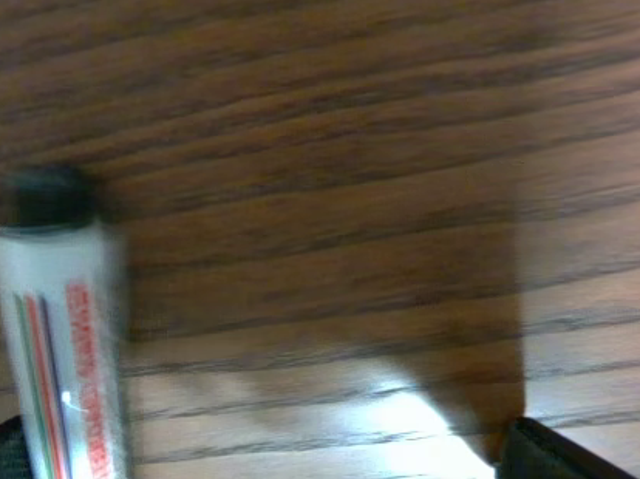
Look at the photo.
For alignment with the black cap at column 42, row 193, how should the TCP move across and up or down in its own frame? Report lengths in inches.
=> Left by 1.4 in, then up by 1.9 in.
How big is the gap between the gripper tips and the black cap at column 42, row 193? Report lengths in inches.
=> 2.3 in.
